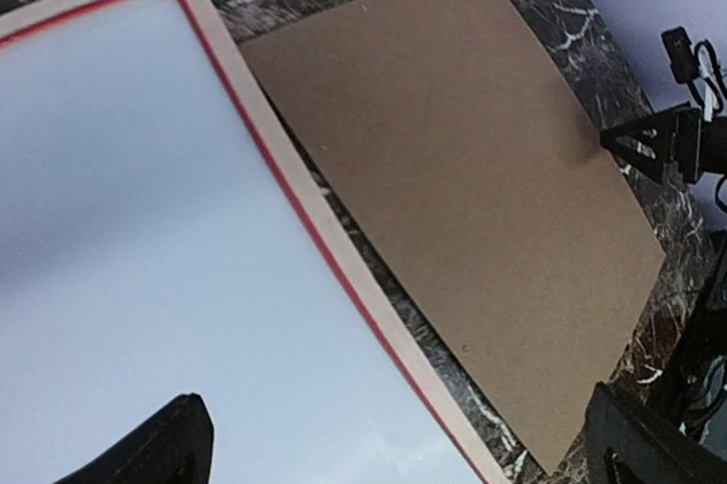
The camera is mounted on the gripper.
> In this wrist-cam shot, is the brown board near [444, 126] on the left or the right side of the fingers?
Right.
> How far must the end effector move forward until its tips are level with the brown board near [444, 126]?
28.1cm.
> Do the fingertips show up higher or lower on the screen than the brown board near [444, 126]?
Lower.
